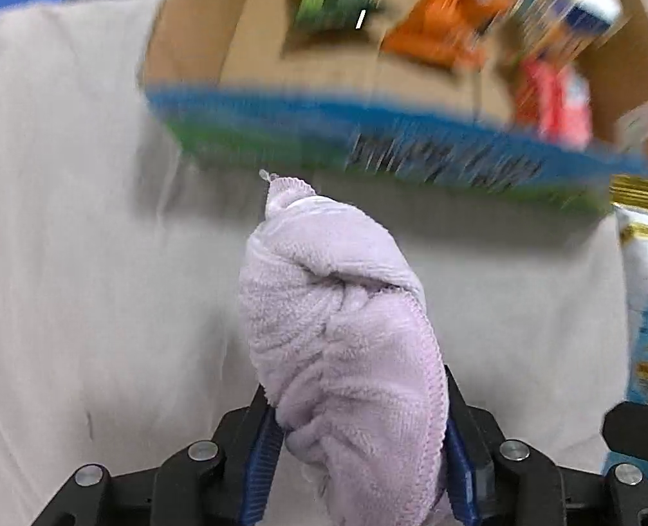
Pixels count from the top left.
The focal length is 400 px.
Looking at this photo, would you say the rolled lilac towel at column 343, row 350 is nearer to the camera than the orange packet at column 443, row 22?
yes

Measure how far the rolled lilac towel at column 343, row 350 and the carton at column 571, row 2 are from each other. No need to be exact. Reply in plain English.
Close to 294 millimetres.

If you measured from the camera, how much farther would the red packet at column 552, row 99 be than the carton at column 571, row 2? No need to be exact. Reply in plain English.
The red packet at column 552, row 99 is 49 millimetres farther back.

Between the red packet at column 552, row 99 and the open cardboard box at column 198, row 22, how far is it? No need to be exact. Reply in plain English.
Roughly 267 millimetres in a straight line.

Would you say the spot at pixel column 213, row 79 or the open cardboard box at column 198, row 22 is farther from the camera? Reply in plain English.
The spot at pixel column 213, row 79 sits farther back.

